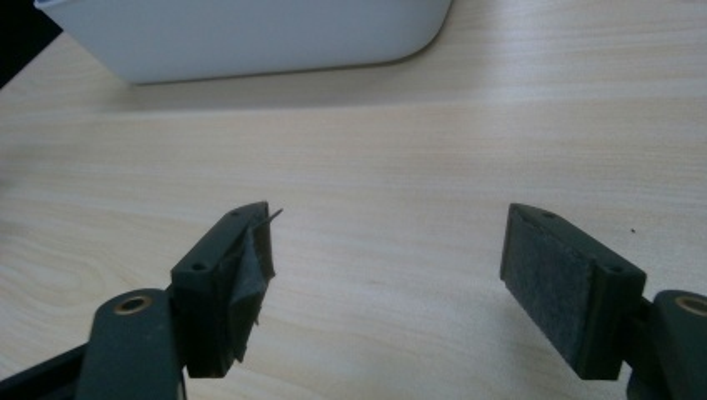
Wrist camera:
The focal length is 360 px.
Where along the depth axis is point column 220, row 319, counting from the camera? approximately 0.069 m
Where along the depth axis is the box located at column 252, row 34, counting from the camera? approximately 0.226 m
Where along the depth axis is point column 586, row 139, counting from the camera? approximately 0.149 m
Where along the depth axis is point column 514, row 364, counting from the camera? approximately 0.115 m
